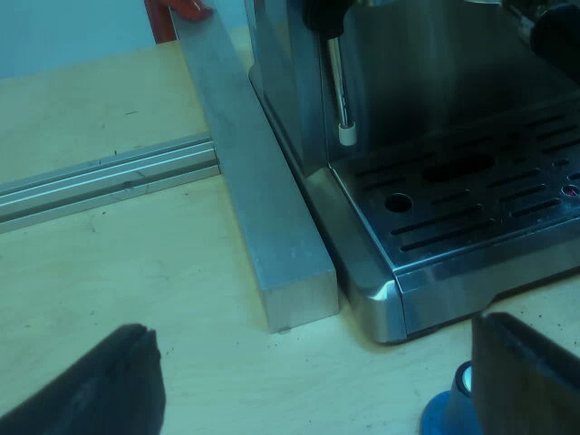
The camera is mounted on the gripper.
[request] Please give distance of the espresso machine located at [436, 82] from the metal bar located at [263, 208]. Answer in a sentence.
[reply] The distance from the espresso machine located at [436, 82] to the metal bar located at [263, 208] is 15.8cm.
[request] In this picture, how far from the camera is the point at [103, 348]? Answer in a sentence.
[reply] The distance between the lens and the point at [103, 348] is 10.3cm.
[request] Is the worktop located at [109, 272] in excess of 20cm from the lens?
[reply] Yes.
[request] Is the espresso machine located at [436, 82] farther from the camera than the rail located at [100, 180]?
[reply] No.
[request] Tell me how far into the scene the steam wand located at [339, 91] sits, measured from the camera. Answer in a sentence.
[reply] Looking through the camera, the steam wand located at [339, 91] is about 38.1cm away.
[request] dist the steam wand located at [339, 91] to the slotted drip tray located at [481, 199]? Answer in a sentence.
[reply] The actual distance between the steam wand located at [339, 91] and the slotted drip tray located at [481, 199] is close to 12.4cm.
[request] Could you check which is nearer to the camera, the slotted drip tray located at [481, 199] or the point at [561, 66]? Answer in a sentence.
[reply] Between the slotted drip tray located at [481, 199] and the point at [561, 66], the one more in the foreground is the point at [561, 66].
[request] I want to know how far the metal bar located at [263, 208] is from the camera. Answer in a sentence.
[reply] The metal bar located at [263, 208] has a depth from the camera of 40.3cm.
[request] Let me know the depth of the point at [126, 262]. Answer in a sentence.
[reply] The camera depth at the point at [126, 262] is 45.0cm.
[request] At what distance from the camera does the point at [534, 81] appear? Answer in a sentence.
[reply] In camera coordinates, the point at [534, 81] has a depth of 43.2cm.
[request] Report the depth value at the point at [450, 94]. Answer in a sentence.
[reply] Measured from the camera, the point at [450, 94] is 41.8cm away.
